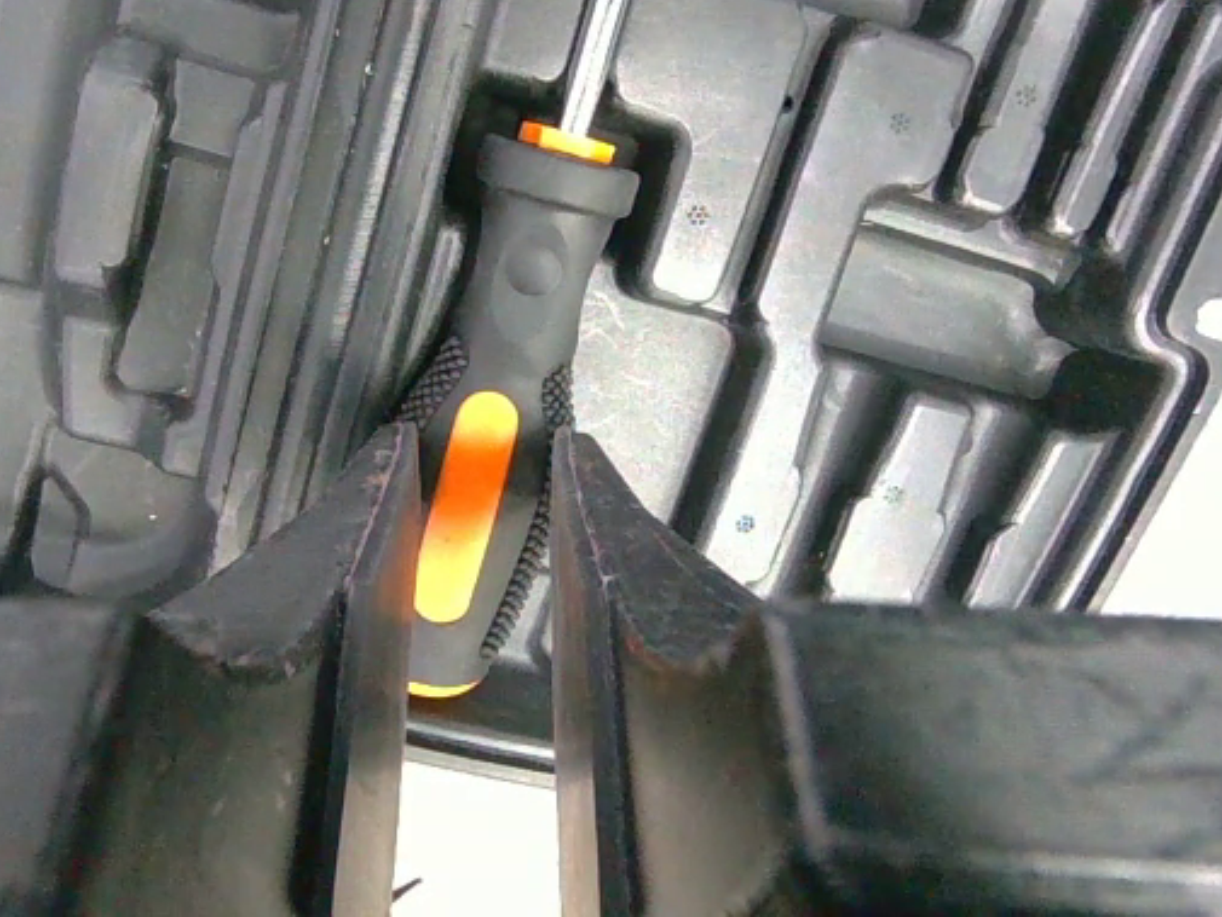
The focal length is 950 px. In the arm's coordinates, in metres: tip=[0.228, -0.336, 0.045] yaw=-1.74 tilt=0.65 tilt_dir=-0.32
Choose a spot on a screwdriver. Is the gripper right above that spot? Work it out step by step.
Screwdriver: at (492, 402)
Spot straight below the gripper: (476, 448)
Offset right in the picture: about 0.002 m
Offset up in the picture: about 0.010 m
Picture right, in the arm's axes = (cos(yaw), sin(yaw)) = (cos(-1.74), sin(-1.74)) = (-0.168, -0.986)
Picture up, in the arm's axes = (-sin(yaw), cos(yaw)) = (0.986, -0.168)
Move = offset right * picture right + offset up * picture up = 0.002 * (-0.168, -0.986) + 0.010 * (0.986, -0.168) = (0.010, -0.004) m
New position = tip + move = (0.228, -0.336) + (0.010, -0.004) = (0.238, -0.340) m
Length of the move = sqrt(0.010^2 + (-0.004)^2) = 0.011 m
Lined up (within 0.02 m)? 0.011 < 0.02, so yes
